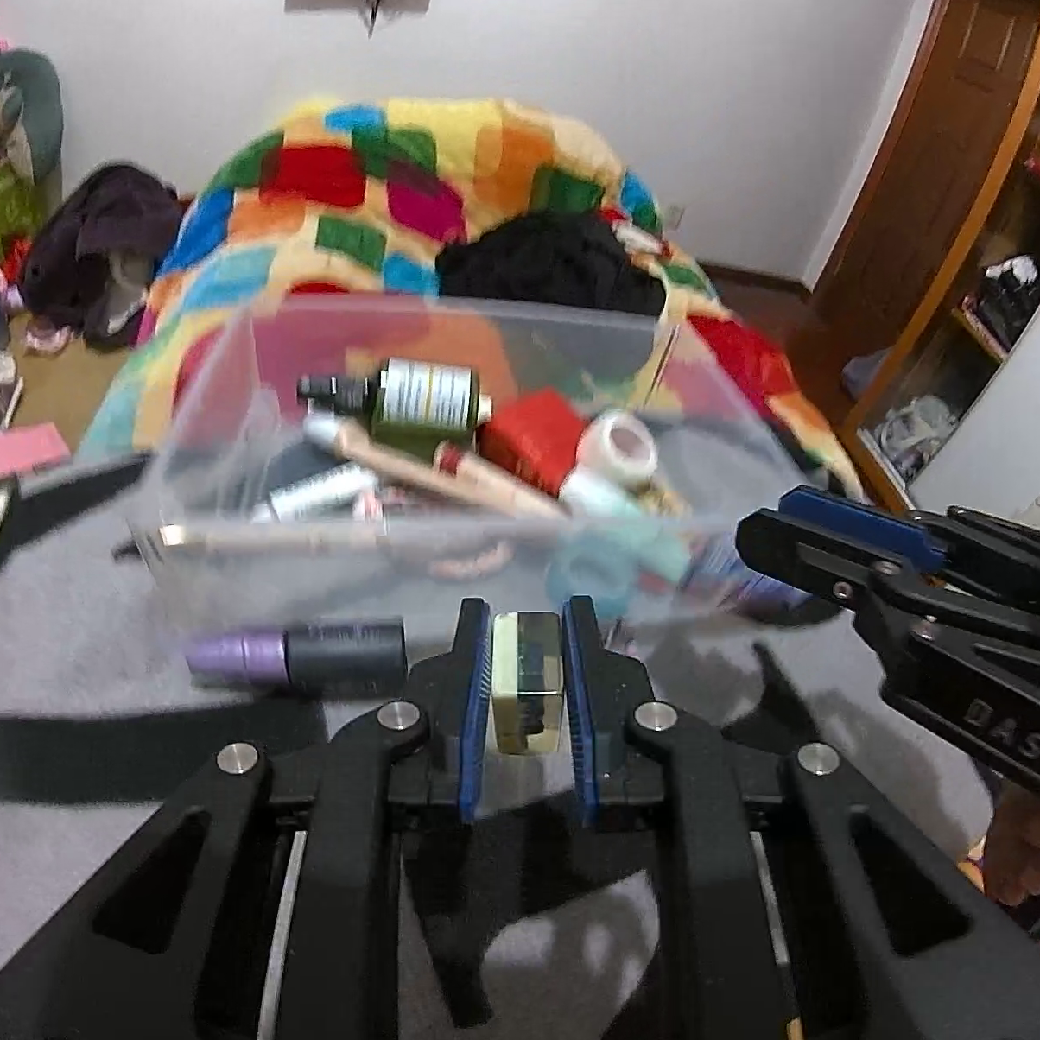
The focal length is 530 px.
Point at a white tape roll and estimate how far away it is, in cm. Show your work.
Location: (618, 447)
Opposite edges: (586, 430), (657, 466)
Size in pixels = √((657 − 586)² + (466 − 430)²) = 80 px
Actual size ≈ 4.1 cm
Distance from the camera = focal length × actual size ÷ size in pixels = 530 × 4.1 ÷ 80 = 27.2 cm
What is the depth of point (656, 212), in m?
0.954
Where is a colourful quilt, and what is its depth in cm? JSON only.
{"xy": [349, 198], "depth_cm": 63.4}
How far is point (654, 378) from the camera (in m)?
0.325
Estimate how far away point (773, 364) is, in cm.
68.4
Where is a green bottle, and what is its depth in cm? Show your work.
Location: (416, 404)
Opposite edges: (388, 444), (399, 359)
Size in pixels = √((399 − 388)² + (444 − 359)²) = 86 px
Actual size ≈ 4.3 cm
Distance from the camera = focal length × actual size ÷ size in pixels = 530 × 4.3 ÷ 86 = 26.5 cm
